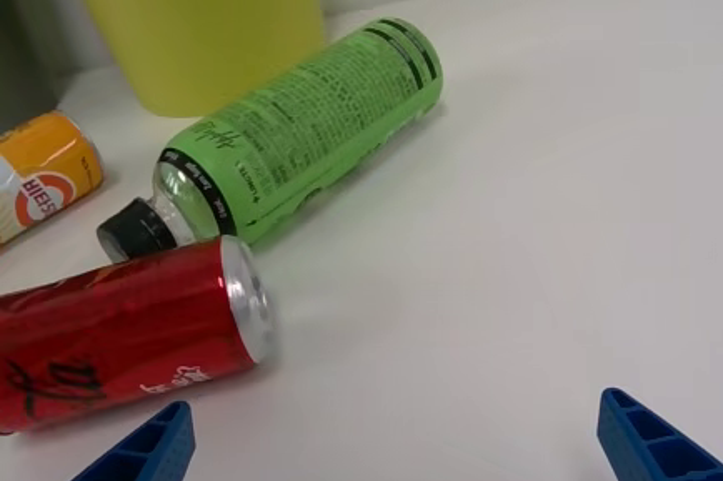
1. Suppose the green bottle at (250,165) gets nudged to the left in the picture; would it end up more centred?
no
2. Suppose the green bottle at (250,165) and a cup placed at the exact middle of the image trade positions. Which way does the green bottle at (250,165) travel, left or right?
right
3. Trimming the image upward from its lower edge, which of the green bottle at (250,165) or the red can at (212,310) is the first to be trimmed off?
the red can
